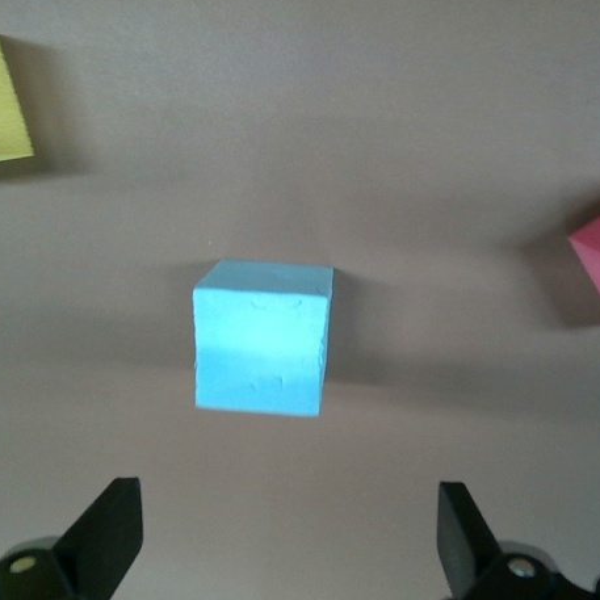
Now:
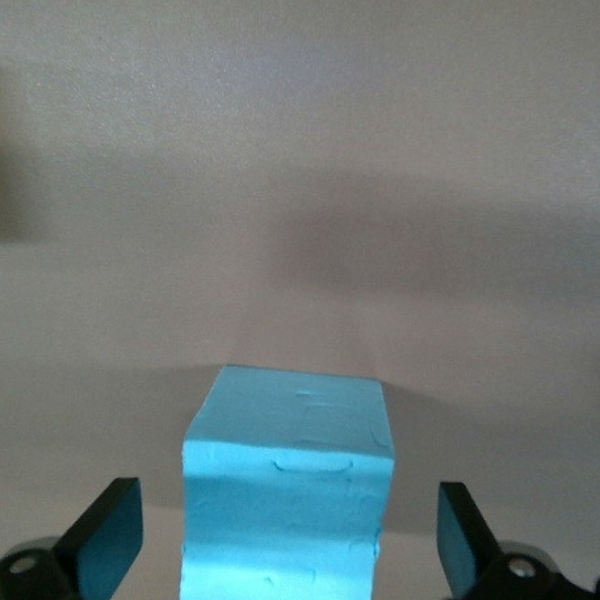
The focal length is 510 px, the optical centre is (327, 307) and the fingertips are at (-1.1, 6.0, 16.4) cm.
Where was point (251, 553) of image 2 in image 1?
[240, 367]
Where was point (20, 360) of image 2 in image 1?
[78, 262]
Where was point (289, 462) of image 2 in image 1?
[261, 302]
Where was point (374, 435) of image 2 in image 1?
[318, 288]
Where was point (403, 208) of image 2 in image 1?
[343, 140]
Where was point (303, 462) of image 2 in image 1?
[269, 301]
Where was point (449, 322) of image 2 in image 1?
[381, 222]
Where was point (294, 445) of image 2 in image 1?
[264, 290]
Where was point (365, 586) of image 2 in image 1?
[315, 388]
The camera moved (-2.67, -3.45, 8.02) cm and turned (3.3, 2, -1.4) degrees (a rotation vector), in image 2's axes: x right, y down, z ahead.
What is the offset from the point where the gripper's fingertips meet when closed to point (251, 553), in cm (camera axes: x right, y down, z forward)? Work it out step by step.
Same point in image 1: (240, 367)
Lens distortion: small
Without the rotation = (240, 367) rotated by (-3.3, -2, 1.4) degrees = (219, 395)
Parallax in y = 395 - 553 = -158 px
Pixels from centre = 395 - 307 = 88 px
Depth = (focal length * move down - pixels from centre * move ahead) / parallax = (510 * (-3.45) - 88 * 8.02) / (-158) = (-1759.5 - 705.76) / (-158) = -2465.26 / (-158) = 15.6 cm
Right of the camera = (x - centre x) * depth / focal length = (251 - 327) * 15.6 / 510 = -2.3 cm
Down from the camera = (y - centre y) * depth / focal length = (553 - 307) * 15.6 / 510 = 7.5 cm
Offset = (right, down, depth) - fingertips = (-2.3, 7.5, 15.6) - (-1.1, 6.0, 16.4) = (-1.2, 1.5, -0.8) cm
Would the fingertips close on that exact spot? maybe
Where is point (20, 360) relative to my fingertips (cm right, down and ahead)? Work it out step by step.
Same point in image 1: (78, 262)
Lens distortion: small
Without the rotation = (78, 262) rotated by (-3.3, -2, 1.4) degrees = (57, 285)
Parallax in y = 285 - 360 = -75 px
Pixels from centre = 285 - 307 = -22 px
Depth = (focal length * move down - pixels from centre * move ahead) / parallax = (510 * (-3.45) - (-22) * 8.02) / (-75) = (-1759.5 - (-176.44)) / (-75) = -1583.06 / (-75) = 21.1 cm
Right of the camera: about -12.9 cm
Down from the camera: about 2.2 cm
Offset = (right, down, depth) - fingertips = (-12.9, 2.2, 21.1) - (-1.1, 6.0, 16.4) = (-11.8, -3.8, 4.7) cm
Would the fingertips close on that exact spot? no
